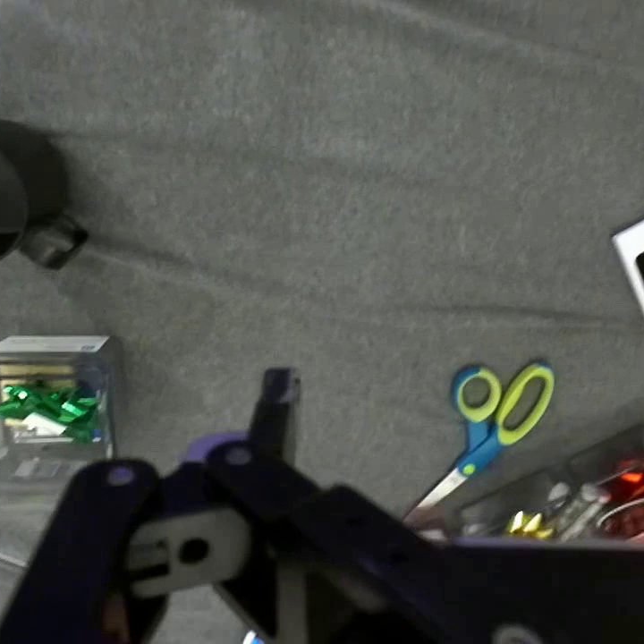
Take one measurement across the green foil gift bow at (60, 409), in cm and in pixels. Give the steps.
Physical span ≈ 6.1 cm
Edge pixels: (3, 391), (94, 420)
Span in the image = √((94 - 3)² + (420 - 391)²) = 96 px
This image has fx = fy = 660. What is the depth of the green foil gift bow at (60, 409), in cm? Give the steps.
Depth = focal length · physical span / span in the image = 660 · 6.1 / 96 = 41.9 cm
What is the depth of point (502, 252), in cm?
52.6
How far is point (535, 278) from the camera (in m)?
0.54
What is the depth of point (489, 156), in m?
0.50
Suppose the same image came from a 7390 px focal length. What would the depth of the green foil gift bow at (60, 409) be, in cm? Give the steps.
Depth = focal length · physical span / span in the image = 7390 · 6.1 / 96 = 469.6 cm
